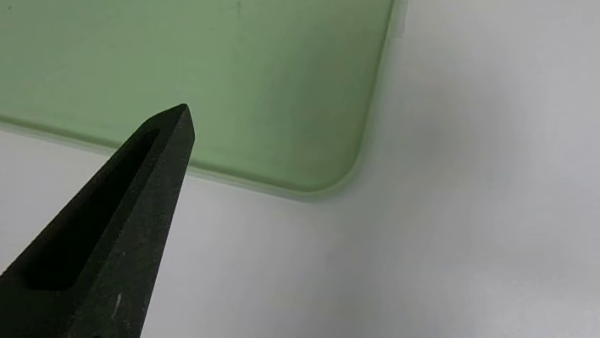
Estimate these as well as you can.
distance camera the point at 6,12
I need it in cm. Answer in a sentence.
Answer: The camera sees the point at 6,12 at a depth of 42.6 cm.
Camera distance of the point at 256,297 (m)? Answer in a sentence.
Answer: Relative to the camera, the point at 256,297 sits at a depth of 0.341 m.
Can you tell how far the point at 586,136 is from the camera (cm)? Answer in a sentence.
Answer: The point at 586,136 appears at a camera distance of 29.8 cm.
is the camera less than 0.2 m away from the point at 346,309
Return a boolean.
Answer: false
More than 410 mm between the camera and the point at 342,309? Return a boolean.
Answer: false
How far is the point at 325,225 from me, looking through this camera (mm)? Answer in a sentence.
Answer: From the lens, the point at 325,225 is about 335 mm away.
